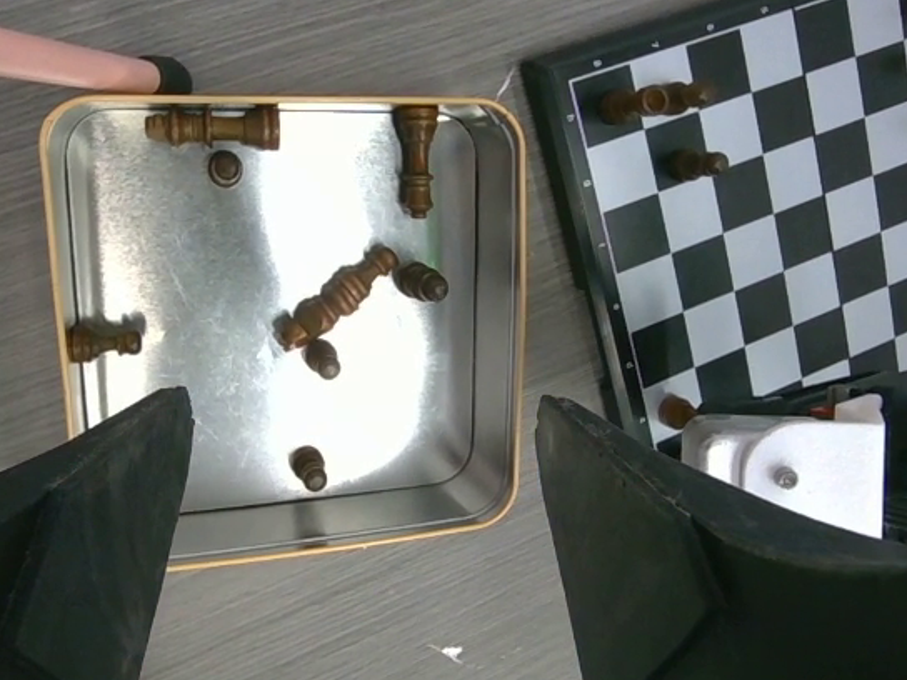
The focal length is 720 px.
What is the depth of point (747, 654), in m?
0.066
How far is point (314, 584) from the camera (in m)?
0.363
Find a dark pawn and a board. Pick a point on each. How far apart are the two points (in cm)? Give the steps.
Dark pawn: pixel (689, 164), depth ≈ 34.4 cm
Board: pixel (772, 274), depth ≈ 37.8 cm
Offset across the image ≈ 7.8 cm
Depth offset = 37.8 − 34.4 = 3.4 cm
Distance = √(offset across the image² + depth offset²) = √(7.8² + 3.4²) = 8.5 cm
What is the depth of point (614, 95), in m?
0.335
